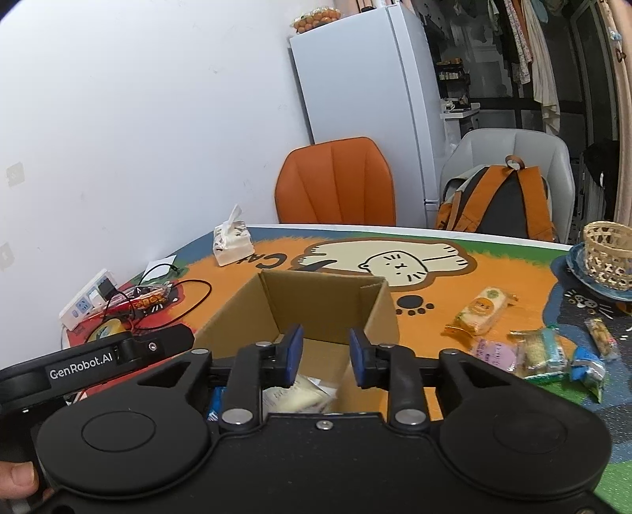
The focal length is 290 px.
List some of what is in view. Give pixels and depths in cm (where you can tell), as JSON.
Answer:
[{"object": "yellow-orange packet", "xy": [484, 310], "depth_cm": 30.8}, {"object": "tissue pack", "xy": [231, 245], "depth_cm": 63.2}, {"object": "table mat", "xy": [513, 276], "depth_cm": 38.2}, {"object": "wicker basket", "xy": [608, 253]}]

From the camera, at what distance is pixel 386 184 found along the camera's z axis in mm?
1073

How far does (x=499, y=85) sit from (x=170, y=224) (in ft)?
10.617

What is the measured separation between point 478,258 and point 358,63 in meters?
0.961

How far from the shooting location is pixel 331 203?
1.206 m

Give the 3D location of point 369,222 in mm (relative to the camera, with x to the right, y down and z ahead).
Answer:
(179, -151, 1165)

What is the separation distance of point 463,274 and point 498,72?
3.120 meters

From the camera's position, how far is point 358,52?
96.1 centimetres

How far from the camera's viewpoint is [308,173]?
1182 mm

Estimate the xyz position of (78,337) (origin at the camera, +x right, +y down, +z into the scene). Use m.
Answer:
(-0.551, 0.171, 0.473)

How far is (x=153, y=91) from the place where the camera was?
0.695 meters

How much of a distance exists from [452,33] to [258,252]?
3.285 m

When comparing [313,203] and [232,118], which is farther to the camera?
[313,203]

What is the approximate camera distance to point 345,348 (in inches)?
13.31

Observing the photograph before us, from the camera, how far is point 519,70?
5.247 feet

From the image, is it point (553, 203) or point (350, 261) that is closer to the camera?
point (350, 261)

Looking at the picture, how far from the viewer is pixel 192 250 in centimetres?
80.5

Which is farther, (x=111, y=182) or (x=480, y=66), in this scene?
(x=480, y=66)
